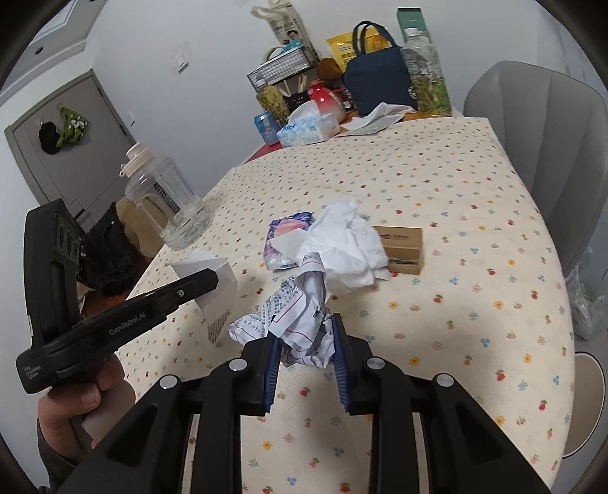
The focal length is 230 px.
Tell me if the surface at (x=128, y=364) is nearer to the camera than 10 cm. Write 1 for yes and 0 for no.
0

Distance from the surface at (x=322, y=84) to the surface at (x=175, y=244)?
57.4 cm

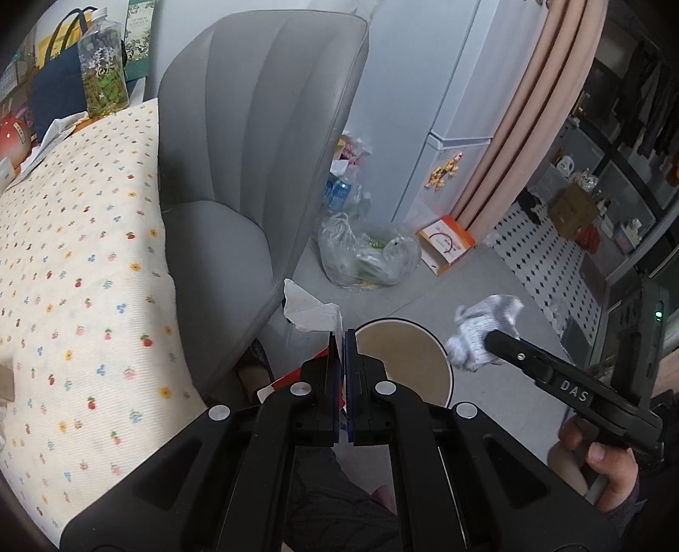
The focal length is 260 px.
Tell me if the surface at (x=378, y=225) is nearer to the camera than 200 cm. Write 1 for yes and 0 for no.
1

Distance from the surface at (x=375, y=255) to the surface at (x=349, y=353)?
80.7 cm

